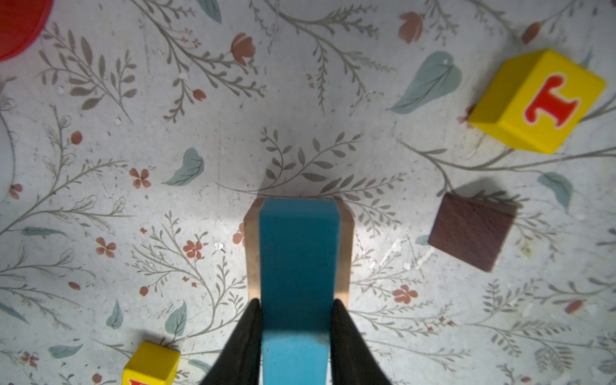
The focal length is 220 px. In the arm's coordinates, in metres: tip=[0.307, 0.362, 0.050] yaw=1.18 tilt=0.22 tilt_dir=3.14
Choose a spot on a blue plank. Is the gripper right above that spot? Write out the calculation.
Blue plank: pixel (298, 223)
Spot straight below the gripper: (294, 312)
Error right in the picture ~ 0.001 m
Error up in the picture ~ 0.042 m
Picture right, in the arm's axes = (cos(yaw), sin(yaw)) = (cos(1.18), sin(1.18)) = (0.381, 0.925)
Picture up, in the arm's axes = (-sin(yaw), cos(yaw)) = (-0.925, 0.381)
Move = error right * picture right + error up * picture up = 0.001 * (0.381, 0.925) + 0.042 * (-0.925, 0.381) = (-0.038, 0.017) m
New position = tip + move = (0.307, 0.362) + (-0.038, 0.017) = (0.269, 0.379) m
Length of the move = sqrt((-0.038)**2 + 0.017**2) = 0.042 m
Lined up (within 0.02 m)? 0.042 >= 0.02, so no
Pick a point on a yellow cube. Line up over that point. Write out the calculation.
Yellow cube: pixel (150, 368)
Spot straight below the gripper: (294, 312)
Error right in the picture ~ -0.101 m
Error up in the picture ~ -0.076 m
Picture right, in the arm's axes = (cos(yaw), sin(yaw)) = (cos(1.18), sin(1.18)) = (0.381, 0.925)
Picture up, in the arm's axes = (-sin(yaw), cos(yaw)) = (-0.925, 0.381)
Move = error right * picture right + error up * picture up = -0.101 * (0.381, 0.925) + (-0.076) * (-0.925, 0.381) = (0.032, -0.122) m
New position = tip + move = (0.307, 0.362) + (0.032, -0.122) = (0.339, 0.240) m
Length of the move = sqrt(0.032**2 + (-0.122)**2) = 0.126 m
Lined up already (within 0.02 m)? 0.126 >= 0.02, so no
